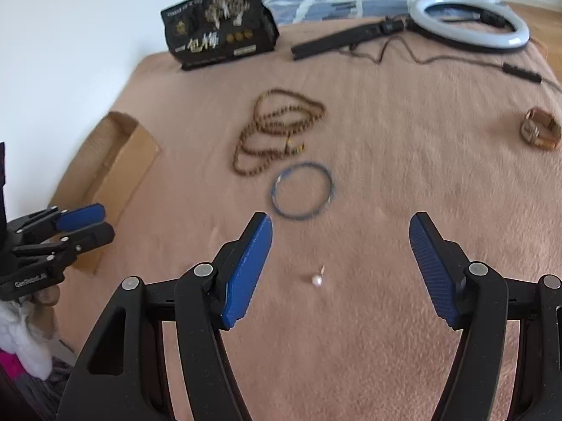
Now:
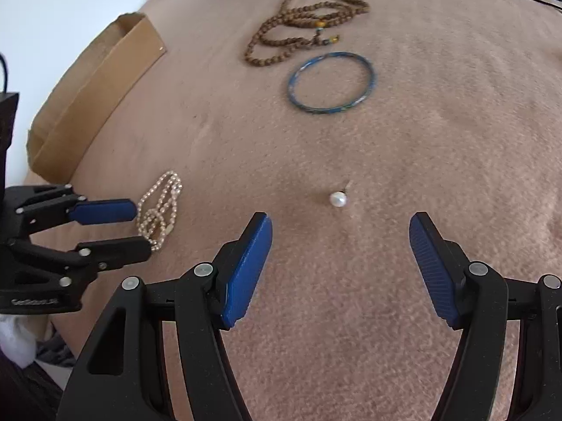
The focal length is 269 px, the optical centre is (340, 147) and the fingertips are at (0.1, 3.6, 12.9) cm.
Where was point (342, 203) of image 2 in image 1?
[319, 282]
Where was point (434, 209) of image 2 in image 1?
[380, 279]
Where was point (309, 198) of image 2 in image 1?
[299, 280]
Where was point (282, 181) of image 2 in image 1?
[278, 271]
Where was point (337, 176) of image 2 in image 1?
[314, 264]
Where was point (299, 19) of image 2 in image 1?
[270, 127]
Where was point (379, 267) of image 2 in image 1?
[347, 318]
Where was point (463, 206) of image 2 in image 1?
[399, 275]
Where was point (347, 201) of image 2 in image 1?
[323, 280]
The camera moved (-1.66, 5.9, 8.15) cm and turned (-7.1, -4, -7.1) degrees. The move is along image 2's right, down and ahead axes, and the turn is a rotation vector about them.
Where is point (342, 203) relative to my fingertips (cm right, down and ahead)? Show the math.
Same point in image 1: (319, 282)
Lens distortion: too large to triangulate
Depth by eye ~ 15.1 cm
Right of the camera = (x - centre x) * depth / focal length = (342 - 340) * 15.1 / 269 = 0.1 cm
Down from the camera = (y - centre y) * depth / focal length = (203 - 147) * 15.1 / 269 = 3.1 cm
Offset = (right, down, depth) - fingertips = (0.1, 3.1, 15.1) - (0.1, 3.6, 12.9) = (0.0, -0.5, 2.2) cm
Would closing now pinch that exact spot? no
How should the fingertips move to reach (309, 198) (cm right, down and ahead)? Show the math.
Same point in image 1: (299, 280)
Lens distortion: too large to triangulate
Depth by eye ~ 15.8 cm
Right of the camera = (x - centre x) * depth / focal length = (309 - 340) * 15.8 / 269 = -1.8 cm
Down from the camera = (y - centre y) * depth / focal length = (198 - 147) * 15.8 / 269 = 3.0 cm
Offset = (right, down, depth) - fingertips = (-1.8, 3.0, 15.8) - (0.1, 3.6, 12.9) = (-1.9, -0.6, 2.9) cm
Would closing now pinch that exact spot? no
